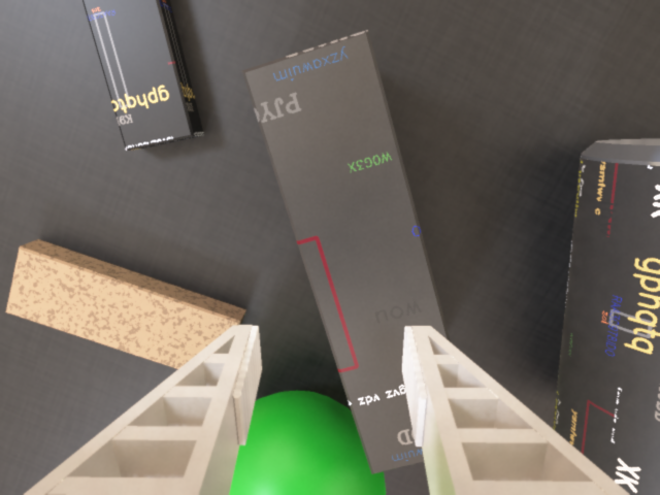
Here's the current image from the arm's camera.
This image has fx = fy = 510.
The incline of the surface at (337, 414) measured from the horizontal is 88°.
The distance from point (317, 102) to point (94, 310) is 12.8 centimetres.
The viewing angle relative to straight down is 14°.
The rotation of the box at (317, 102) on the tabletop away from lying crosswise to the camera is 73°.
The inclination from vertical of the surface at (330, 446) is 26°.
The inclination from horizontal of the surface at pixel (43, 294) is 0°.
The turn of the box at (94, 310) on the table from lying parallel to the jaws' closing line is 20°.
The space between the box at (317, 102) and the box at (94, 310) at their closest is 3.9 centimetres.
